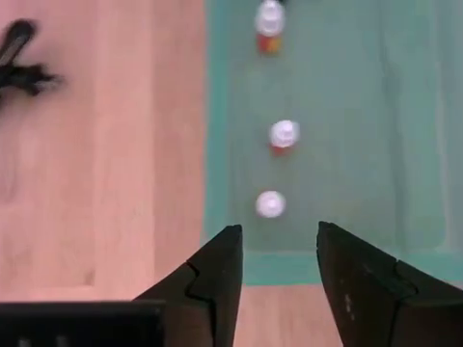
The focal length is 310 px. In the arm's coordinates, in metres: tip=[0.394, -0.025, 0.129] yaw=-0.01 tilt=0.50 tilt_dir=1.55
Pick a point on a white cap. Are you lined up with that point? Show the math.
White cap: at (270, 200)
Spot straight below the gripper: (260, 227)
Offset right in the picture ≈ 0.007 m
Offset up in the picture ≈ 0.019 m
Picture right, in the arm's axes = (cos(yaw), sin(yaw)) = (cos(-0.01), sin(-0.01)) = (1.000, -0.010)
Picture up, in the arm's axes = (-sin(yaw), cos(yaw)) = (0.010, 1.000)
Move = offset right * picture right + offset up * picture up = 0.007 * (1.000, -0.010) + 0.019 * (0.010, 1.000) = (0.007, 0.019) m
Goal = tip + move = (0.394, -0.025) + (0.007, 0.019) = (0.401, -0.006) m
Distance to move = sqrt(0.007^2 + 0.019^2) = 0.02025 m
Lined up (within 0.02 m)? 0.02025 >= 0.02, so no
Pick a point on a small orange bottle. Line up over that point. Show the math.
Small orange bottle: at (270, 15)
Spot straight below the gripper: (260, 227)
Offset right in the picture ≈ 0.007 m
Offset up in the picture ≈ 0.160 m
Picture right, in the arm's axes = (cos(yaw), sin(yaw)) = (cos(-0.01), sin(-0.01)) = (1.000, -0.010)
Picture up, in the arm's axes = (-sin(yaw), cos(yaw)) = (0.010, 1.000)
Move = offset right * picture right + offset up * picture up = 0.007 * (1.000, -0.010) + 0.160 * (0.010, 1.000) = (0.009, 0.160) m
Goal = tip + move = (0.394, -0.025) + (0.009, 0.160) = (0.403, 0.135) m
Distance to move = sqrt(0.009^2 + 0.160^2) = 0.160 m
Already lined up (within 0.02 m)? 0.160 >= 0.02, so no
